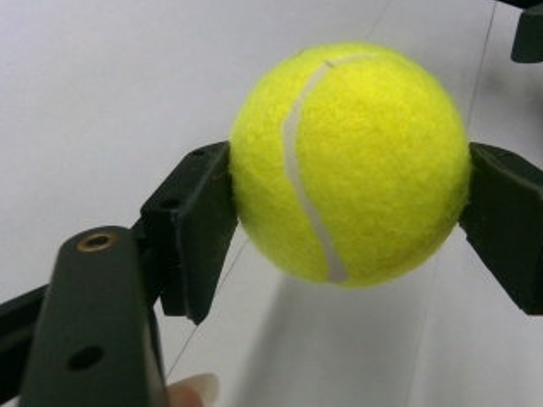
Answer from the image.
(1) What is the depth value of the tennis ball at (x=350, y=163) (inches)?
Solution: Maybe 2.7 inches.
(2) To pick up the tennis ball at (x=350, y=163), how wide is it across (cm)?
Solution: roughly 5.3 centimetres
